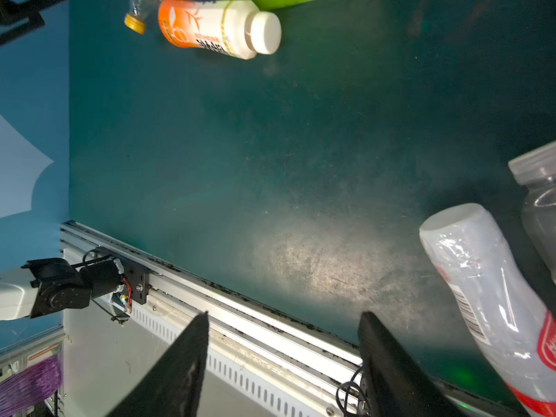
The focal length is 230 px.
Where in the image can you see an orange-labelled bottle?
(214, 29)

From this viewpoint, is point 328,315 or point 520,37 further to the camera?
point 328,315

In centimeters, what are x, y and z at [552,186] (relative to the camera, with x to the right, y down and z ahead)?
(19.6, -1.5, 16.5)

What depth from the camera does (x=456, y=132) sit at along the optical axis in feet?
0.704

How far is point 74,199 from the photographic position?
63.1 centimetres

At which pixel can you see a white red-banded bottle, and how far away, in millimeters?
(497,307), 175 millimeters

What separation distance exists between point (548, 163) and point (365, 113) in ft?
0.485

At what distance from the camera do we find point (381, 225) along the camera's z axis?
25.7cm

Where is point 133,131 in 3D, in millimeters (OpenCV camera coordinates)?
(-296, -148, 471)

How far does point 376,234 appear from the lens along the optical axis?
26.0 cm

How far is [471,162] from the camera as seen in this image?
0.212 m

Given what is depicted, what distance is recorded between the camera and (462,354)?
234mm

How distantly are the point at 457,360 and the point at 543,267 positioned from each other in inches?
4.35

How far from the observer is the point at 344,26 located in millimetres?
253

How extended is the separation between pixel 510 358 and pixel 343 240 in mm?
153

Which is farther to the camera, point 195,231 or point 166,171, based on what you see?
point 166,171

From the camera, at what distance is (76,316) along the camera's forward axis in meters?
0.666

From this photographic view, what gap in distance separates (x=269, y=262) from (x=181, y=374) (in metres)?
0.259

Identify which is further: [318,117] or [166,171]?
[166,171]
